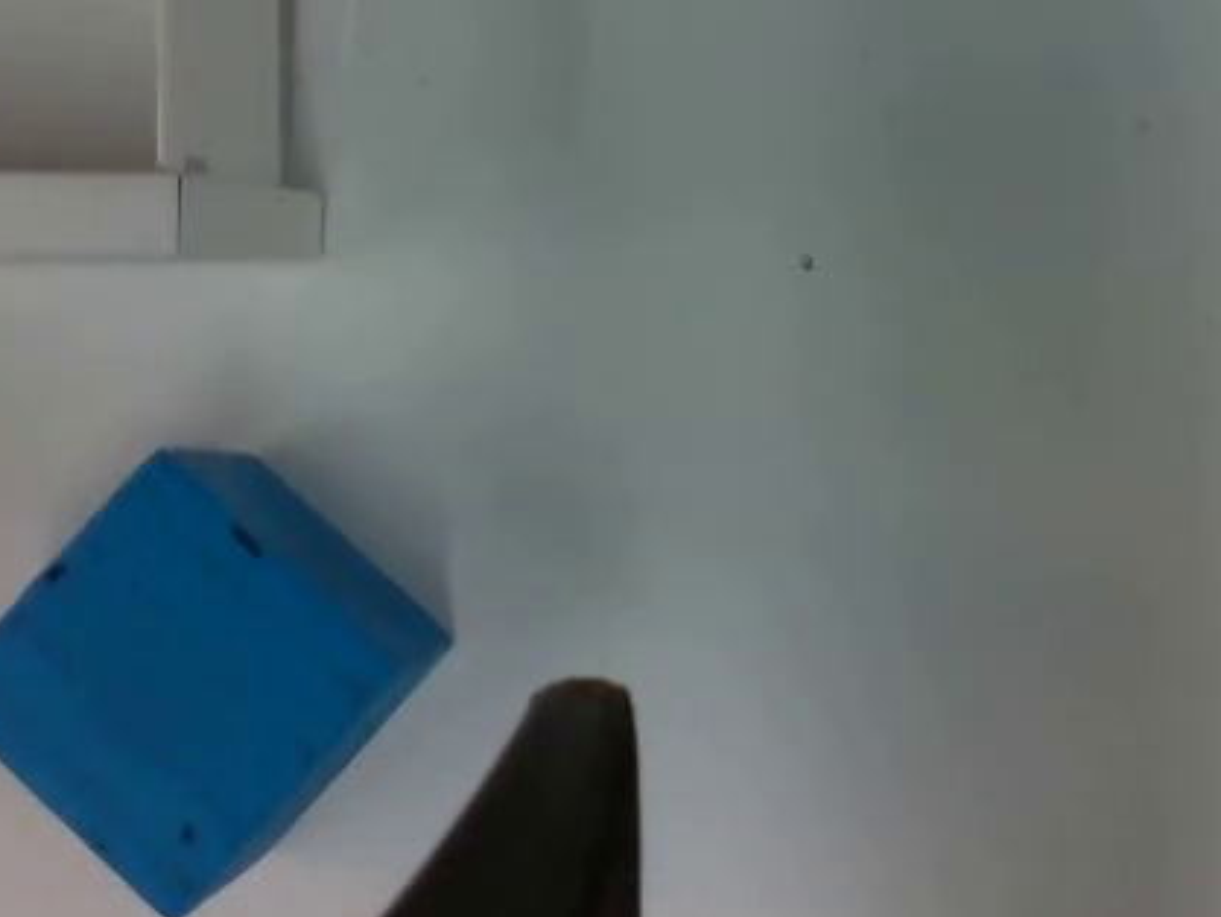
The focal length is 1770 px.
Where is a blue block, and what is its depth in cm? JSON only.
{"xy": [205, 658], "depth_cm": 26.4}
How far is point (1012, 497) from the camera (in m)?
0.31
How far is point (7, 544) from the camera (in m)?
0.31
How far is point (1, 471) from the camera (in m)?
0.32
